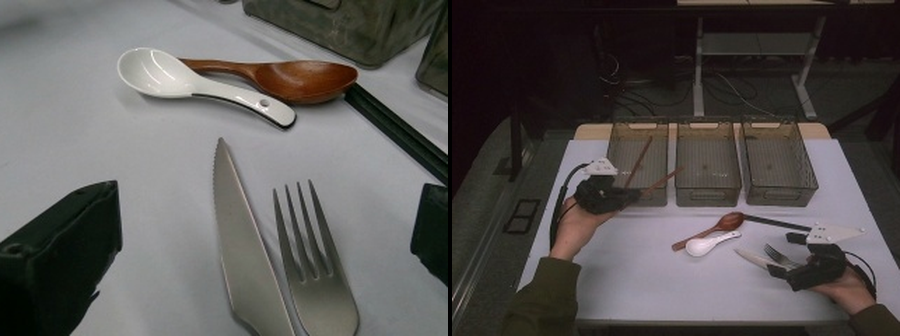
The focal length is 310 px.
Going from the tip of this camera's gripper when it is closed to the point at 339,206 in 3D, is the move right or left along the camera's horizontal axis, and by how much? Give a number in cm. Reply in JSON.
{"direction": "right", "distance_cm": 4.3}

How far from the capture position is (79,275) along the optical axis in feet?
0.220

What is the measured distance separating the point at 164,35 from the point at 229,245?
8.81 inches

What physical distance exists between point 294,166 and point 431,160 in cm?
6.9

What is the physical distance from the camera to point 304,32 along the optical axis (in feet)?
0.770

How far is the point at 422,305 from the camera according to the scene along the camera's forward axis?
11.3cm

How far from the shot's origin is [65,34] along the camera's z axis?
324 mm

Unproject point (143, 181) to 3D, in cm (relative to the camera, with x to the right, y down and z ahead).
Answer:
(-4.6, 0.8, 17.6)

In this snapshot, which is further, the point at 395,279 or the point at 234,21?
the point at 234,21

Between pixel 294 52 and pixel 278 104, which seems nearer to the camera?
pixel 278 104

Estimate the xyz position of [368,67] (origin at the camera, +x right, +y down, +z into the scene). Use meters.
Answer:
(0.100, -0.069, 0.205)

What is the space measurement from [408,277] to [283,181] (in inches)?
2.74

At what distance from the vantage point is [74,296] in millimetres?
66

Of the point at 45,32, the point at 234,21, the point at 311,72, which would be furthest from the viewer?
the point at 45,32

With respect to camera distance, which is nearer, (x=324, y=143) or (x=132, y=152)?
(x=324, y=143)

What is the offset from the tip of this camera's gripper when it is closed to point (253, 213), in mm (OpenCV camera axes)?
(2, 16, 39)

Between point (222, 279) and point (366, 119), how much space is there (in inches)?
4.89

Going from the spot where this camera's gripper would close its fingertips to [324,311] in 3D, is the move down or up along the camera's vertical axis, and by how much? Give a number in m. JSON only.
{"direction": "down", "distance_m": 0.049}

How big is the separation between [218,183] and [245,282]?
54 mm

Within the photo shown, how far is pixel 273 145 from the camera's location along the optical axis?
0.580ft

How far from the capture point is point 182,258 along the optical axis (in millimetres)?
142

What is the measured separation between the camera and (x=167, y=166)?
180 mm

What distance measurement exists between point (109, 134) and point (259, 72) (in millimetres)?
109

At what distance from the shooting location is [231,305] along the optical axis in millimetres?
123

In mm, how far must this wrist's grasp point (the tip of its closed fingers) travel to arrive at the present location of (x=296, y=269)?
44

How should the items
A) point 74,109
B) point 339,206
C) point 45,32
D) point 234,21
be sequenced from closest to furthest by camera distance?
1. point 339,206
2. point 74,109
3. point 234,21
4. point 45,32

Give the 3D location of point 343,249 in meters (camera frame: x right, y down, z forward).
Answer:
(0.053, 0.036, 0.131)
